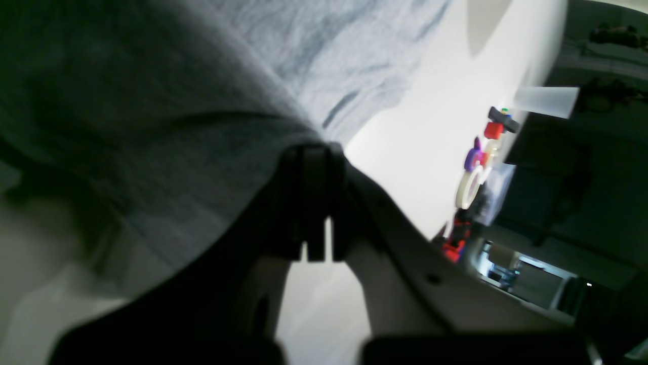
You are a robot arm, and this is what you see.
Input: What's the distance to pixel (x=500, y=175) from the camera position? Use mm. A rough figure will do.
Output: 804 mm
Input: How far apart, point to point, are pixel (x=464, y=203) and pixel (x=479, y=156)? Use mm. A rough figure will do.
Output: 119 mm
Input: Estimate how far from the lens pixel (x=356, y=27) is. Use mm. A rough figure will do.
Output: 240 mm
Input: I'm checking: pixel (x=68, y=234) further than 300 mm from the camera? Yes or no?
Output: no
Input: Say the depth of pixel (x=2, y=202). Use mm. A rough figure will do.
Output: 114 mm
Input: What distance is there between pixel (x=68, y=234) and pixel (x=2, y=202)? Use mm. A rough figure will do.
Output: 29 mm
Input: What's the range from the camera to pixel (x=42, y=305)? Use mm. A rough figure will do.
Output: 136 mm
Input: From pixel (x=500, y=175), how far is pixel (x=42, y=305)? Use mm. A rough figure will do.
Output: 938 mm
